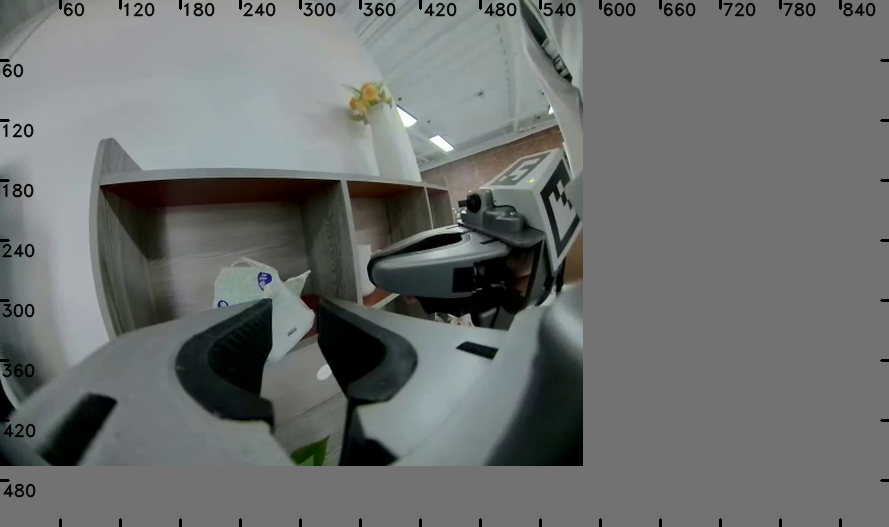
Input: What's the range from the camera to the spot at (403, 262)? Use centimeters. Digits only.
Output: 10.5
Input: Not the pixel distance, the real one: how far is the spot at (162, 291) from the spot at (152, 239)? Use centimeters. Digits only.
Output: 8.7
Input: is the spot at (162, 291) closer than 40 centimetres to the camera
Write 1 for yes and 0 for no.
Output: 1
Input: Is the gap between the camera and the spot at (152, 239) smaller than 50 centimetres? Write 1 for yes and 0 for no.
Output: 1
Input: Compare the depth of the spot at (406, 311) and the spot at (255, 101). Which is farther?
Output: spot at (406, 311)
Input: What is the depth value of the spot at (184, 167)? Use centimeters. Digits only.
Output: 25.7
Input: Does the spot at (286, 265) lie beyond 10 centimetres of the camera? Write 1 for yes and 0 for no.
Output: 1
